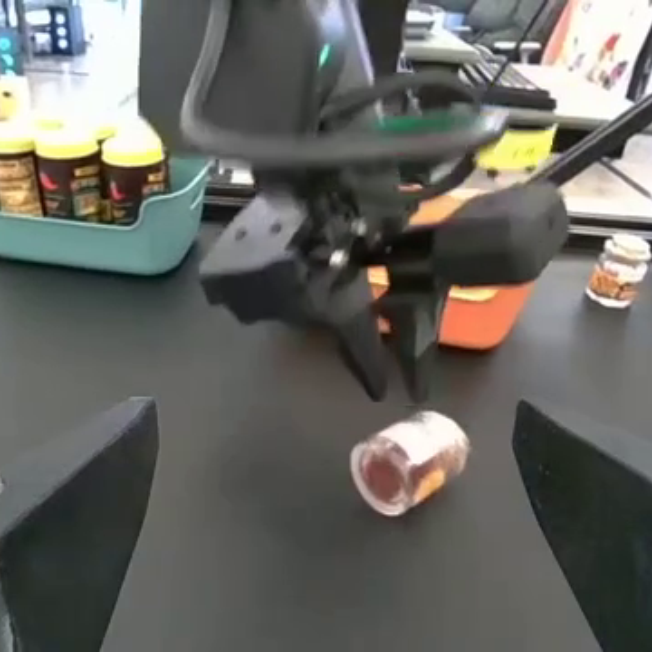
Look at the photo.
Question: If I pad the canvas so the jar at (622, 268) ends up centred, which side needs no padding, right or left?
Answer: left

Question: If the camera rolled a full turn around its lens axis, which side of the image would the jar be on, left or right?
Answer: right

